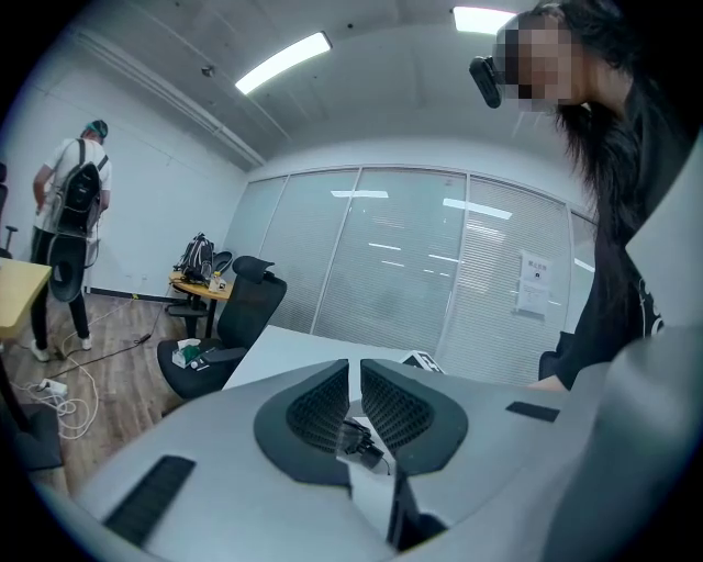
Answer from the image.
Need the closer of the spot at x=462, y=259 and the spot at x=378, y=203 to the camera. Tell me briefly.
The spot at x=462, y=259.
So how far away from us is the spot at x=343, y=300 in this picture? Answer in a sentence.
I'd say 1427 mm.
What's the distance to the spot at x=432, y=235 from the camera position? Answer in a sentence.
That's 1250 mm.
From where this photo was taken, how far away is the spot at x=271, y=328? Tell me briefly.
Looks like 803 mm.
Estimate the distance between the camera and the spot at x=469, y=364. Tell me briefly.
Roughly 1003 mm.
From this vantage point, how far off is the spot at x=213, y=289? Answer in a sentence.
I'd estimate 1043 mm.
